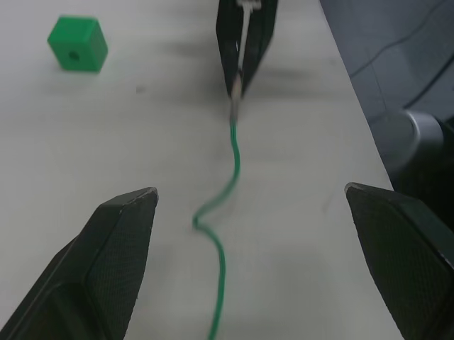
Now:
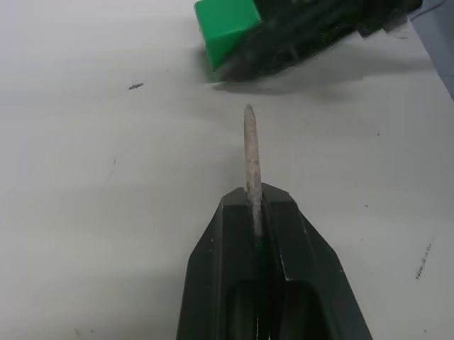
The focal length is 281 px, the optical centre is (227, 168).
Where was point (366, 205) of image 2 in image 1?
[297, 170]
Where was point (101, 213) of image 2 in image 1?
[118, 172]
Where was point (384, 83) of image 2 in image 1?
[317, 94]
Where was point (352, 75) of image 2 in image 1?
[296, 88]
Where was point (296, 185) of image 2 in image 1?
[252, 157]
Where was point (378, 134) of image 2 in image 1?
[310, 127]
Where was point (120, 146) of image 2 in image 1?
[131, 130]
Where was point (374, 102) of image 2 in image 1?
[310, 106]
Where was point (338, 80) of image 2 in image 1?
[286, 91]
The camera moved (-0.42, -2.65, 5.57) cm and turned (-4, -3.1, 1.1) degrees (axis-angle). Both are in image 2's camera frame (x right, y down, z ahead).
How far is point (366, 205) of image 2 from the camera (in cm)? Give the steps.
Match in image 1: (297, 170)
Lens distortion: small
Corrected for the turn = (297, 170) rotated by (4, 3.1, -1.1) degrees = (313, 149)
Shift in y = 149 − 205 = -56 px
Pixels from centre = 149 − 168 = -19 px
Depth = (focal length × move down − pixels from centre × move ahead) ÷ shift = (281 × (-2.65) − (-19) × 5.57) ÷ (-56) = (-744.65 − (-105.83)) ÷ (-56) = -638.82 ÷ (-56) = 11.4 cm
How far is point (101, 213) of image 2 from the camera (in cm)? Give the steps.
Match in image 1: (118, 172)
Lens distortion: small
Corrected for the turn = (118, 172) rotated by (4, 3.1, -1.1) degrees = (135, 154)
Shift in y = 154 − 213 = -59 px
Pixels from centre = 154 − 168 = -14 px
Depth = (focal length × move down − pixels from centre × move ahead) ÷ shift = (281 × (-2.65) − (-14) × 5.57) ÷ (-59) = (-744.65 − (-77.98)) ÷ (-59) = -666.67 ÷ (-59) = 11.3 cm
